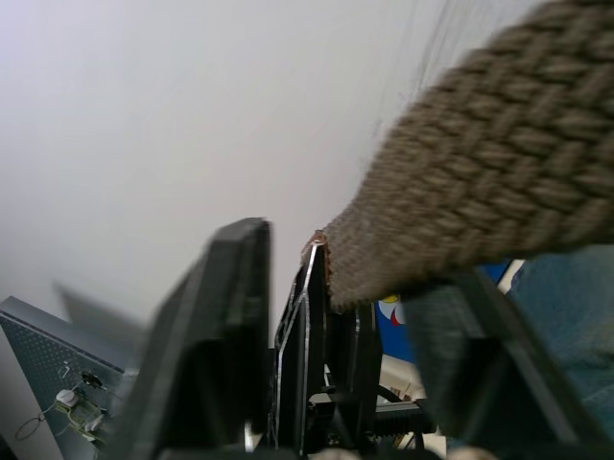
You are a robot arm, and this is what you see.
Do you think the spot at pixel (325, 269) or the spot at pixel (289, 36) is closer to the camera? the spot at pixel (325, 269)
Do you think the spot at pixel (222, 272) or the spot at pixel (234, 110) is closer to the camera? the spot at pixel (222, 272)
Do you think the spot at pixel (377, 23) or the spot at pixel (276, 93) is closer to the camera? the spot at pixel (377, 23)
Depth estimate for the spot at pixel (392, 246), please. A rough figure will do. 3 inches
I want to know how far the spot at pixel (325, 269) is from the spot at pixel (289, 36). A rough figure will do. 22 inches
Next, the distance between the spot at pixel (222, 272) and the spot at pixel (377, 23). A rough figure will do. 22 inches
